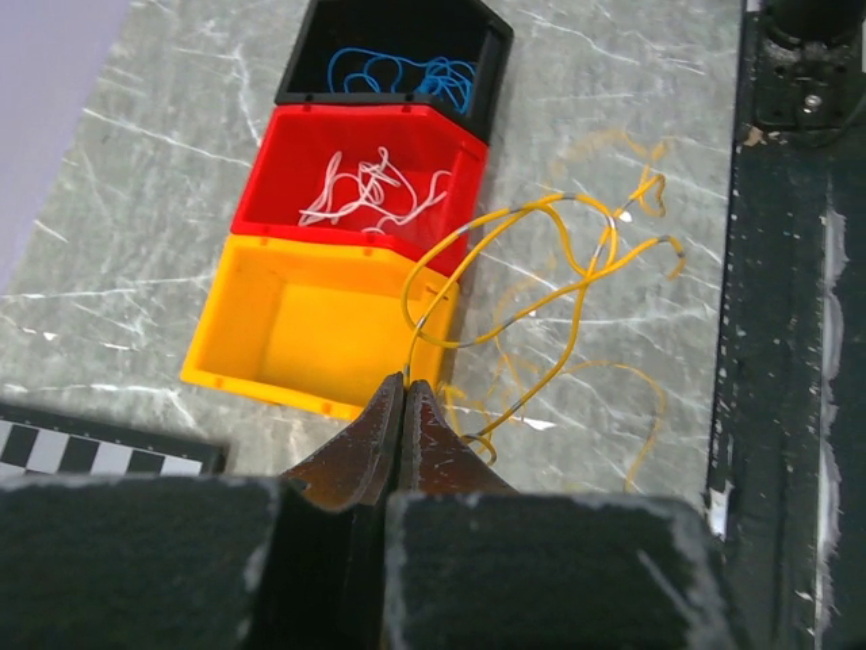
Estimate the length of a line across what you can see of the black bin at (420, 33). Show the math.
Actual span ≈ 18.2 cm
Edge pixels: (298, 37), (502, 75)
Span in pixels = √((502 - 298)² + (75 - 37)²) = 208 px
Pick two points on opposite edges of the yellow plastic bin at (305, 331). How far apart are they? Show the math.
Actual span ≈ 11.9 cm
Edge pixels: (285, 404), (321, 244)
Span in pixels = √((321 - 285)² + (404 - 244)²) = 164 px
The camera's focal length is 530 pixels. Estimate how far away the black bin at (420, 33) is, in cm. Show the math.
Depth = focal length × actual span / span in pixels = 530 × 18.2 / 208 = 46.4 cm
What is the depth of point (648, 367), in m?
0.38
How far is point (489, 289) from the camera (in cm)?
43.2
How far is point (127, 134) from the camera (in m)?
0.60
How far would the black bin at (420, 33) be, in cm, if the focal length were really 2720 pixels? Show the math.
Depth = focal length × actual span / span in pixels = 2720 × 18.2 / 208 = 238.0 cm
